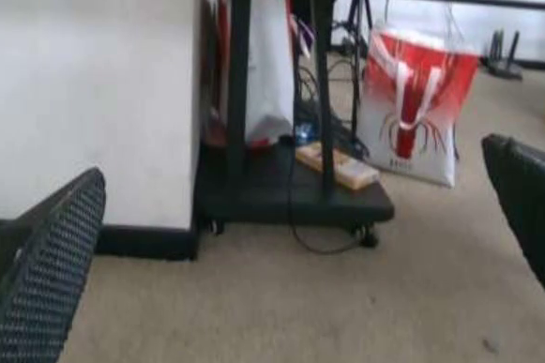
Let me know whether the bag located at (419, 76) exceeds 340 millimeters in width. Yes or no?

No.

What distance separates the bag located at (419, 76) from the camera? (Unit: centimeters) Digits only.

124.6

